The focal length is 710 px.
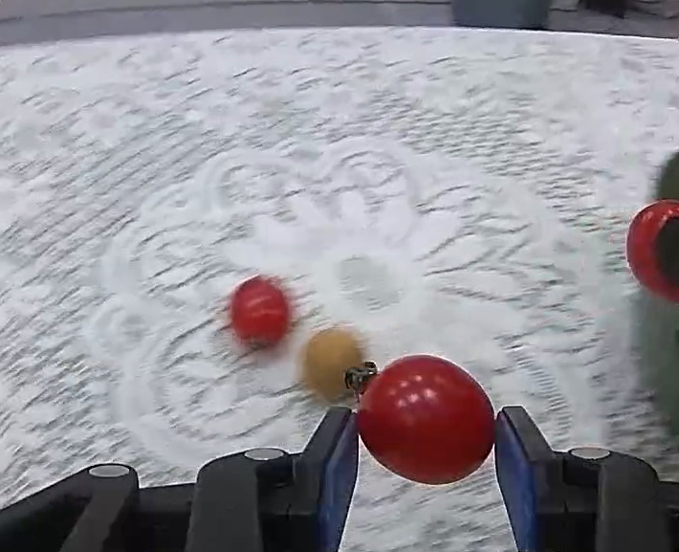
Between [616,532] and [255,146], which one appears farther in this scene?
[255,146]

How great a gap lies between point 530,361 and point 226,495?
0.234 metres

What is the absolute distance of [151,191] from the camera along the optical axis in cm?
37.4

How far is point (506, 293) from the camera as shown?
1.115 ft

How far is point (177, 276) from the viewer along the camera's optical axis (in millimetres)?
327

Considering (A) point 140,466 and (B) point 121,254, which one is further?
(B) point 121,254

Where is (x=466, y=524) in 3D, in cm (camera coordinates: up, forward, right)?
(-9.0, 24.3, 4.4)

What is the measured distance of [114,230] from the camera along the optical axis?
34.7 centimetres

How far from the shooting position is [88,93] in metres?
0.449

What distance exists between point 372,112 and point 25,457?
12.29 inches

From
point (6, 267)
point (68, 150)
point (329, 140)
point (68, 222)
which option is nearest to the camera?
point (6, 267)

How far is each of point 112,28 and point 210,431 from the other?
4.843ft

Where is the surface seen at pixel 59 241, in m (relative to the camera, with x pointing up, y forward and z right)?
(0.016, 0.337, -0.140)

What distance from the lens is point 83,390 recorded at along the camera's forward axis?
0.894ft

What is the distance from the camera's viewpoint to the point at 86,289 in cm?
31.5

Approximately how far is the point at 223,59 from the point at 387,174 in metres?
0.177

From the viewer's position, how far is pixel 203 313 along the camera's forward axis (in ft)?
1.020

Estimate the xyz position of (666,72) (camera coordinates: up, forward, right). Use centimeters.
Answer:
(18.8, 58.7, 29.6)

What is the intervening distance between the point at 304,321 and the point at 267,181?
10.9 centimetres

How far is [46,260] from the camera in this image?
32.6cm

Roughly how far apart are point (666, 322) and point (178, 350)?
0.194 meters

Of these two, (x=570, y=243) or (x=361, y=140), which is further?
(x=361, y=140)

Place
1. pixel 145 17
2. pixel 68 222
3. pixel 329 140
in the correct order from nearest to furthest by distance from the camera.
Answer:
pixel 68 222, pixel 329 140, pixel 145 17
